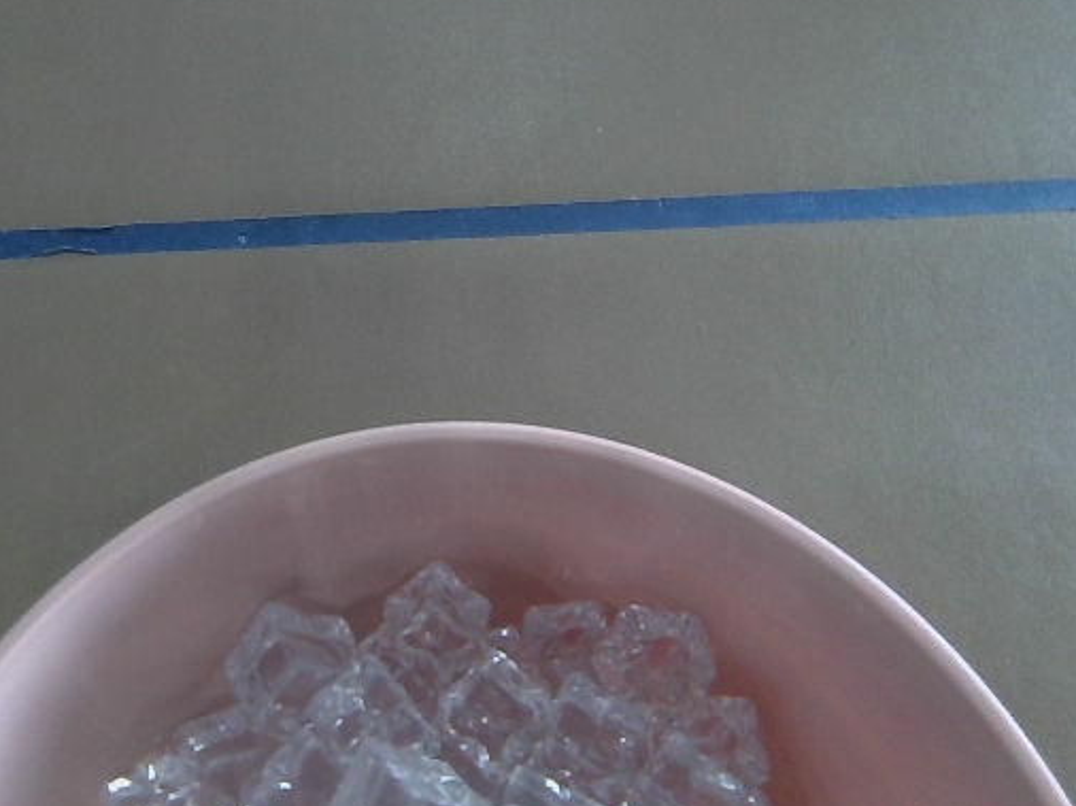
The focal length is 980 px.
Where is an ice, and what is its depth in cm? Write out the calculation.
Location: (651, 656)
Opposite edges: (599, 648), (713, 665)
Apparent size = √((713 − 599)² + (665 − 648)²) = 115 px
Real size ≈ 2.4 cm
Depth = focal length × real size / apparent size = 980 × 2.4 / 115 = 20.5 cm
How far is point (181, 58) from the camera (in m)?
0.331
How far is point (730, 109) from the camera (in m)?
0.310
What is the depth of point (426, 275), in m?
0.297
